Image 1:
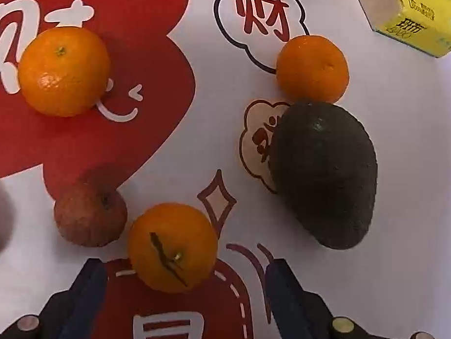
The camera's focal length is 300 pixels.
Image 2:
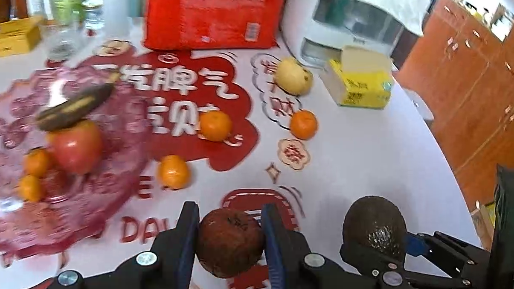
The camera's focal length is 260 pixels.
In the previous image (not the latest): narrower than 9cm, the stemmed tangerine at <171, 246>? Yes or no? yes
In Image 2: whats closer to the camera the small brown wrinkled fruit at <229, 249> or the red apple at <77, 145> small brown wrinkled fruit
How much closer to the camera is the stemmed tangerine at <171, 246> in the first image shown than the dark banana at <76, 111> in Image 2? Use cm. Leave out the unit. 14.5
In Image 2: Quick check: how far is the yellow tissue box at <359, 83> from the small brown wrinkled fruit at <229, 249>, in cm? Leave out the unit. 46.5
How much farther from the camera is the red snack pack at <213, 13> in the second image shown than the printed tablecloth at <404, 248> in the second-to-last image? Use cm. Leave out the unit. 26.5
